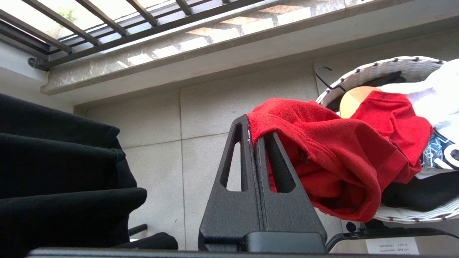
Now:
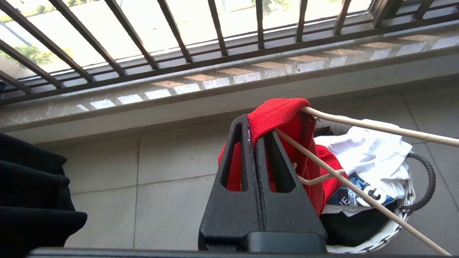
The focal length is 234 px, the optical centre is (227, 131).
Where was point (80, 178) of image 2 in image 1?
[129, 133]
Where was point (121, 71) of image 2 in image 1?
[153, 21]
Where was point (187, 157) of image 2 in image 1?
[229, 111]
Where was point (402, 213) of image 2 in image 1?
out of view
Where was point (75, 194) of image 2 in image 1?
[127, 148]
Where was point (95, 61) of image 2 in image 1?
[127, 11]
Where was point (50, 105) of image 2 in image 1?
[92, 63]
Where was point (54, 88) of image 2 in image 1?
[92, 46]
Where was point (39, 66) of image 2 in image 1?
[73, 23]
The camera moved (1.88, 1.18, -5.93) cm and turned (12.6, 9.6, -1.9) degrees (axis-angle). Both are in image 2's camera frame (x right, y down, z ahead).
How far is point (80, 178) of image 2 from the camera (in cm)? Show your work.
In image 1: (129, 133)
Lens distortion: small
Without the rotation = (129, 133) rotated by (-12.6, -9.6, 1.9) degrees = (74, 184)
Disparity in x = 74 - 80 = -6 px, too small to triangulate
Depth by eye ~ 110.1 cm
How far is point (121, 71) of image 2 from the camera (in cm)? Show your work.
In image 1: (153, 21)
Lens distortion: small
Without the rotation = (153, 21) rotated by (-12.6, -9.6, 1.9) degrees = (118, 71)
Disparity in x = 118 - 121 = -3 px, too small to triangulate
Depth by eye ~ 84.5 cm
